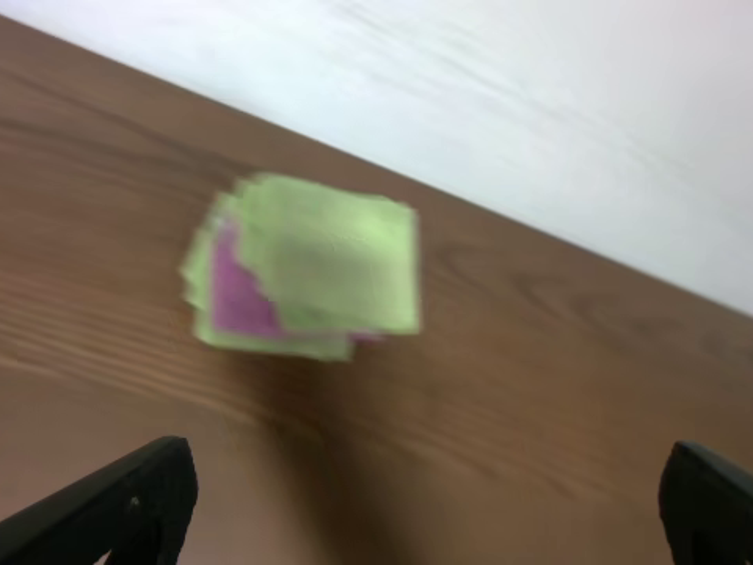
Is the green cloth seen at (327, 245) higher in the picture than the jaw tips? Yes.
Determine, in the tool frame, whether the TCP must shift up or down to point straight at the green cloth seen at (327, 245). Down.
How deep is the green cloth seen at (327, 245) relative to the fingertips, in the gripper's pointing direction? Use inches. About 13.0 in.
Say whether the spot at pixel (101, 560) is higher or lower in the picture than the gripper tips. Lower.
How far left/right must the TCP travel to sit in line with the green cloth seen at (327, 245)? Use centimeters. Left 8.1 cm.
